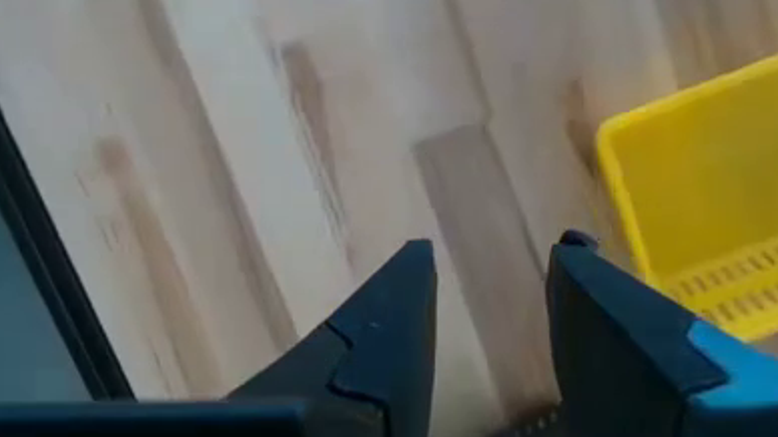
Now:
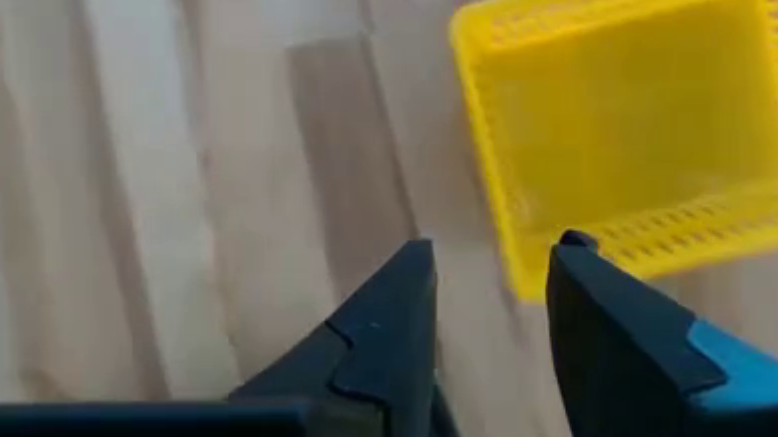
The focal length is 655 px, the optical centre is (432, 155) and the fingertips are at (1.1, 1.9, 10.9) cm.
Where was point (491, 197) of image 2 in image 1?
[636, 255]
